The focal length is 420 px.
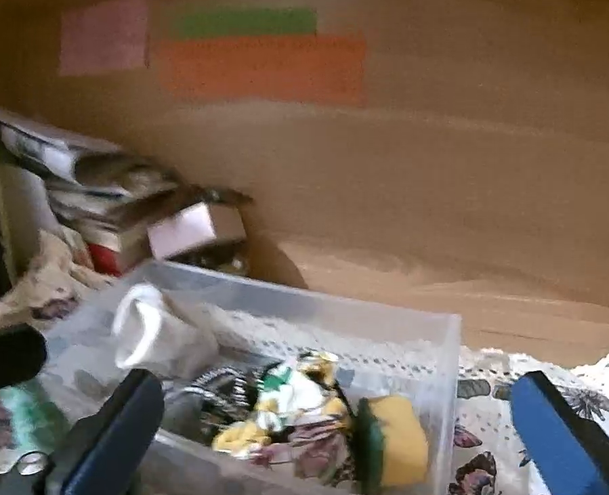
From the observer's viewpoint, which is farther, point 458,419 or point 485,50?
point 485,50

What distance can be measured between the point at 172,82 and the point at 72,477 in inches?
16.37

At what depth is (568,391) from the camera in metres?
0.274

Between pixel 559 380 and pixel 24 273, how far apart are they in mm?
520

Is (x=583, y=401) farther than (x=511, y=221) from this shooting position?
No

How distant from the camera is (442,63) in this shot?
0.322 m

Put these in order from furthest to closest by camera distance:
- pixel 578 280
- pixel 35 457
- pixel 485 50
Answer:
1. pixel 578 280
2. pixel 485 50
3. pixel 35 457

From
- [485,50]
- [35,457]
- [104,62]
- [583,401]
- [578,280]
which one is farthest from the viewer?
[104,62]

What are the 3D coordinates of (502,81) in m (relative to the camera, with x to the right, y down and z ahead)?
(0.167, -0.145, 0.311)

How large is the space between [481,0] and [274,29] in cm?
18.9

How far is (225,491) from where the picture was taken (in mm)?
179

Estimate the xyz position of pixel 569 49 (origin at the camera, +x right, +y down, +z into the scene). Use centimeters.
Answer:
(22.3, -17.4, 27.7)

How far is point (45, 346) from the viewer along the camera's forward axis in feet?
0.362

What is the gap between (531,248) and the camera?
0.357 m

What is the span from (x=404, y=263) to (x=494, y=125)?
160 millimetres

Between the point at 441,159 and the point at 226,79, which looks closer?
the point at 441,159

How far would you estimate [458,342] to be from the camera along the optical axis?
9.60 inches

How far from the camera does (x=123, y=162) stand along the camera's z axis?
40.9 cm

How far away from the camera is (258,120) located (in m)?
0.394

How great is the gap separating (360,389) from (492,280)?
6.97 inches

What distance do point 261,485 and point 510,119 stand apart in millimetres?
334

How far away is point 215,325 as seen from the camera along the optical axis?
0.364m

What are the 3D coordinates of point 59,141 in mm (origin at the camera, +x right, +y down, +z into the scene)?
(-217, -94, 316)
